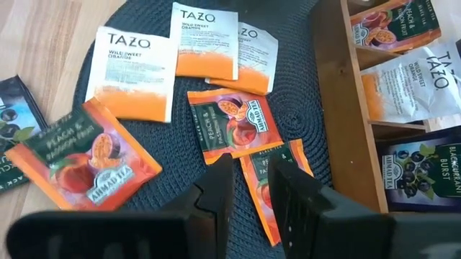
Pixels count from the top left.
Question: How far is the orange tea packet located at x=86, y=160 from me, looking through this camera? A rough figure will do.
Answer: Approximately 17 cm.

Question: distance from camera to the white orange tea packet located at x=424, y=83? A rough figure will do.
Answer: Approximately 21 cm.

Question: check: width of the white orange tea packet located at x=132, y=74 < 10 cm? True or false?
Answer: True.

